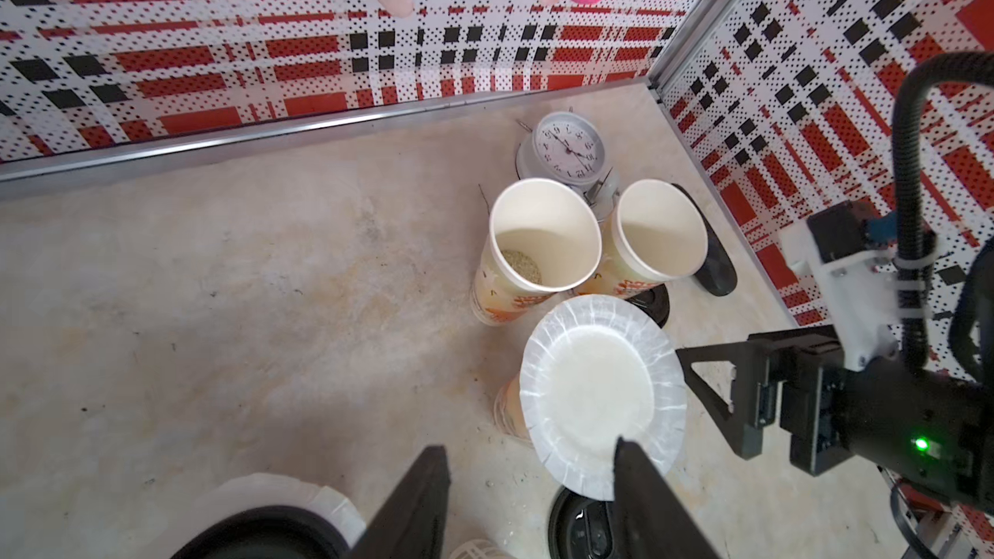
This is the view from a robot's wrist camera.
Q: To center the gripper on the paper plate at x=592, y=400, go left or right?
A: Right
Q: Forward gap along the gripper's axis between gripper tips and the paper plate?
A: 5 inches
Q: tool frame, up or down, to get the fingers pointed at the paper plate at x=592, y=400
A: Down
